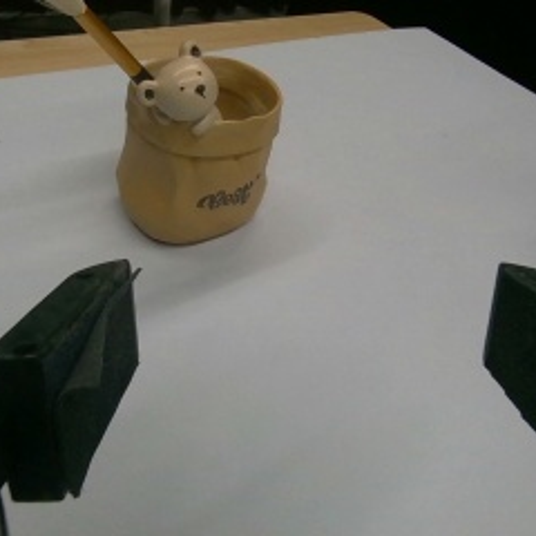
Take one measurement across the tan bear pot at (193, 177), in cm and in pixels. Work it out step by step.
Real size ≈ 7.4 cm
Opposite edges: (125, 141), (267, 160)
Apparent size = √((267 − 125)² + (160 − 141)²) = 143 px
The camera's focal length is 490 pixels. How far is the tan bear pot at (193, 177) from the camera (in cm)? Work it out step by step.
Depth = focal length × real size ÷ apparent size = 490 × 7.4 ÷ 143 = 25.4 cm
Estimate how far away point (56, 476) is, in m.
0.069
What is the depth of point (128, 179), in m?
0.259
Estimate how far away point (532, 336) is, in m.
0.085
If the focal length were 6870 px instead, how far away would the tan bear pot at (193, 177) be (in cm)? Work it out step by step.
Depth = focal length × real size ÷ apparent size = 6870 × 7.4 ÷ 143 = 355.5 cm
